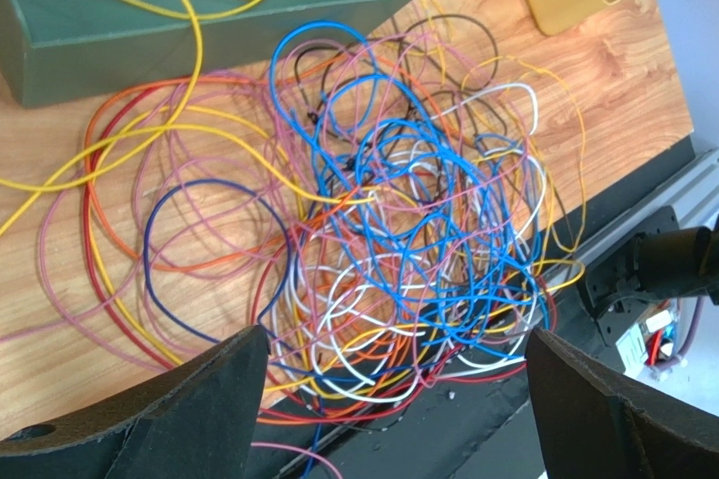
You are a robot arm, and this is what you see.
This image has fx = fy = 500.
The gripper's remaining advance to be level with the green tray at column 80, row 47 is 0.087 meters.
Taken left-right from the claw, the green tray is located 0.109 meters to the left.
